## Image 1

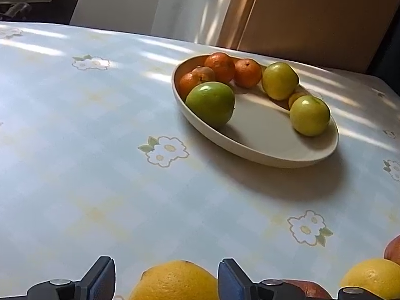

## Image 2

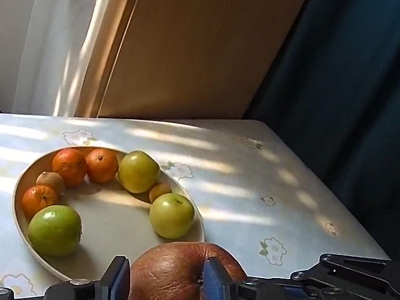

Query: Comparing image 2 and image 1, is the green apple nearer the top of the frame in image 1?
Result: yes
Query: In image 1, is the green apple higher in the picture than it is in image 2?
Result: yes
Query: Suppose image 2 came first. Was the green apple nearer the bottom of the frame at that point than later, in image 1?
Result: yes
